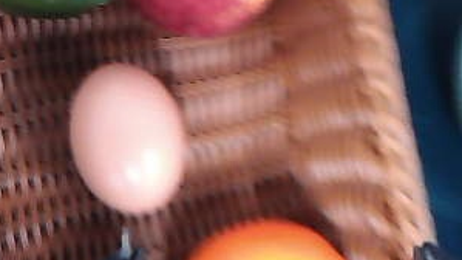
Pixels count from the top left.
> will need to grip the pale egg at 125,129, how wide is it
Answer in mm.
44 mm
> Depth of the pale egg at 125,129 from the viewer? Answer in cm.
26.7 cm
